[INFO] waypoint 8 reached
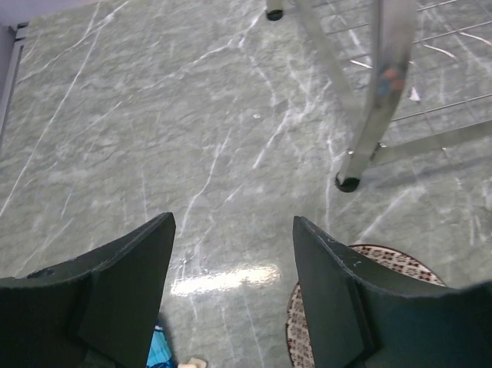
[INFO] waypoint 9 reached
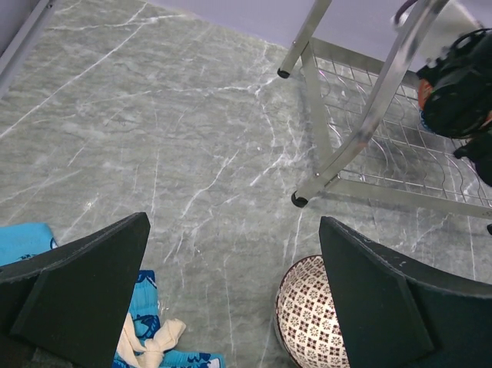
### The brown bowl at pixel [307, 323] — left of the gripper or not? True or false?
false

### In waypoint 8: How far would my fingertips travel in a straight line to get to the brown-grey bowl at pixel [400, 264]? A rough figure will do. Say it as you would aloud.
one hundred forty-three millimetres

